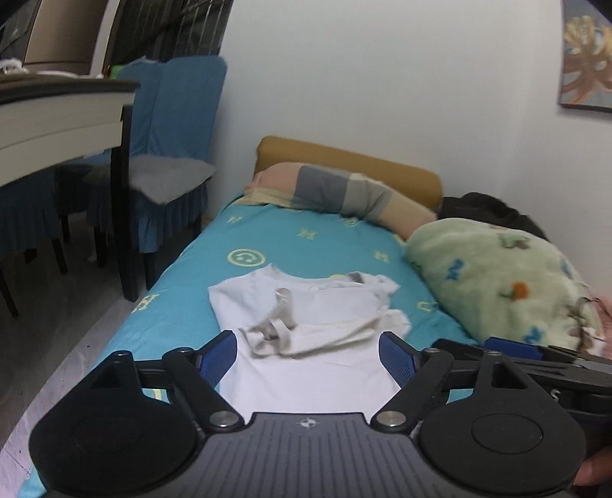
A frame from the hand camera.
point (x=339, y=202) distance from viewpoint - 89.2 cm
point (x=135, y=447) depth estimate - 4.3 cm
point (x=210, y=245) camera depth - 59.3 cm
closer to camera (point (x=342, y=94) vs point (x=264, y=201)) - point (x=264, y=201)
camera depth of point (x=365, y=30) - 94.7 cm
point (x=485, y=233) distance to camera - 54.4 cm
